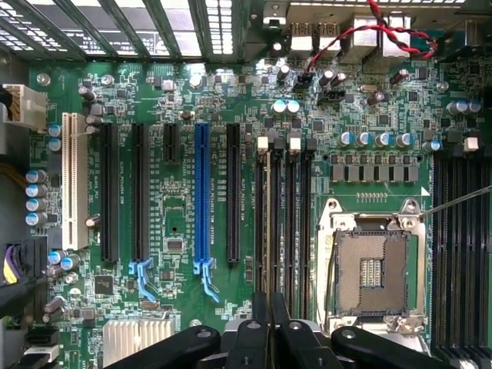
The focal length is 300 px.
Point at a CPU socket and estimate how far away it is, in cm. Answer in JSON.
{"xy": [374, 265], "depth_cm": 20.8}
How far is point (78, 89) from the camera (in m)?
0.190
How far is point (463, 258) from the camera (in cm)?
21.1
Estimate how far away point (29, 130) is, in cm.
19.9
